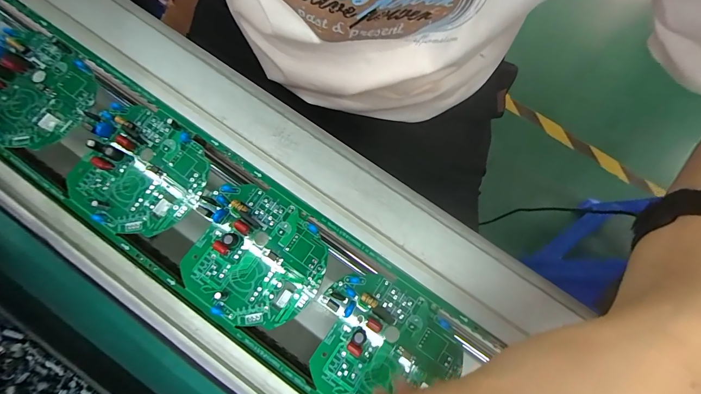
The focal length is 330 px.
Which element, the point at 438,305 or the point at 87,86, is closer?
the point at 438,305

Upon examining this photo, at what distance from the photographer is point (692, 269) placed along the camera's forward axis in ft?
0.46

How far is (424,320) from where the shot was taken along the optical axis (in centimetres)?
21.4

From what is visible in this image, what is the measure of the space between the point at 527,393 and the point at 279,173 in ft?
0.58

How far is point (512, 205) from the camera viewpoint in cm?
105.1

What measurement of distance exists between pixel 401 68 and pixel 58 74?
0.854 feet

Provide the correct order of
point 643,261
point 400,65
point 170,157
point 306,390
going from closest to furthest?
point 643,261 → point 306,390 → point 170,157 → point 400,65

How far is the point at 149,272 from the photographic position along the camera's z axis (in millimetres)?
217

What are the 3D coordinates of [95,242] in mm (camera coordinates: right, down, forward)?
(-167, 30, 217)

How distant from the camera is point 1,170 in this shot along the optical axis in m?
0.22

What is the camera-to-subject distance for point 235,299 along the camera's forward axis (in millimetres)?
215

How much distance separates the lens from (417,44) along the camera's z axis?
10.47 inches

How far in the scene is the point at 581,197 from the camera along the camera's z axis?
98.9cm

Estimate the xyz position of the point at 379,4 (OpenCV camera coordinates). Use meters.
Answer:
(0.019, -0.126, 0.217)

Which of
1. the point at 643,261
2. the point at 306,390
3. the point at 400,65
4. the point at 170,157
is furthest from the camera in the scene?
the point at 400,65

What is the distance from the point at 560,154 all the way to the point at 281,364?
1.10 m

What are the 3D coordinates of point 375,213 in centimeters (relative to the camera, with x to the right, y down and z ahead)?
(1.7, 1.1, 21.8)

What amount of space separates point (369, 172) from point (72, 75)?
9.08 inches

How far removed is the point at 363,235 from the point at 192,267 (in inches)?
4.50

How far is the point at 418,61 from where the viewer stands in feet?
0.88

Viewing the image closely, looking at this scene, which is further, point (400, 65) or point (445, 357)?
point (400, 65)

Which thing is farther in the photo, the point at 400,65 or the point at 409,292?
the point at 400,65

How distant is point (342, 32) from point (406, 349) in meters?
0.23
